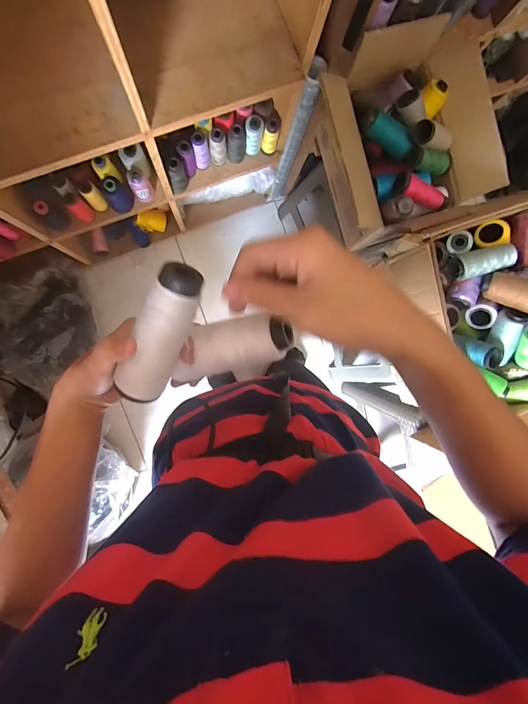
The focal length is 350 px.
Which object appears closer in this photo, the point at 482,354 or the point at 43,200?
the point at 482,354

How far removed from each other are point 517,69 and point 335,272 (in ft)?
4.184

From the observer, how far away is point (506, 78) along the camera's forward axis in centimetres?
102.4

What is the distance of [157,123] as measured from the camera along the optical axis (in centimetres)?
65.4

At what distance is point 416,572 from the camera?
20.4 cm

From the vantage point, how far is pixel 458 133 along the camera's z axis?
73.8 centimetres

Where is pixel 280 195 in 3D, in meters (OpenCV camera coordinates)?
(0.060, -0.576, 1.299)

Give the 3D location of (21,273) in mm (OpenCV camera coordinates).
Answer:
(-816, -264, 1181)

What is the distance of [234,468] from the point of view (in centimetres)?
33.4

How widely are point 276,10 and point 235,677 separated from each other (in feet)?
3.009

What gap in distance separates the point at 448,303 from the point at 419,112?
0.360 meters

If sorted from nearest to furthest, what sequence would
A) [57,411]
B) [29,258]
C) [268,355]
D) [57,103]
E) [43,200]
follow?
[268,355] < [57,411] < [57,103] < [43,200] < [29,258]

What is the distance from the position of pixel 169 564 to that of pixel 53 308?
3.670 ft

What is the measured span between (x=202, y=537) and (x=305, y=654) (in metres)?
0.103

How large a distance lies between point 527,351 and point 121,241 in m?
1.191

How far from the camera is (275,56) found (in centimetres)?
65.7

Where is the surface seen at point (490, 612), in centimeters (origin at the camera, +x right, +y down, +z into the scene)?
(11.9, 13.7, 18.3)

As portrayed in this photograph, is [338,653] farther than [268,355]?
No

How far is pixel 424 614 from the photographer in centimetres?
18.3

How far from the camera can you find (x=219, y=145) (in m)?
0.885

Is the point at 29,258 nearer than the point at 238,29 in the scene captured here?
No

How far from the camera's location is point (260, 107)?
872mm

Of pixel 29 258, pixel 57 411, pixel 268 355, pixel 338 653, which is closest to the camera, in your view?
pixel 338 653
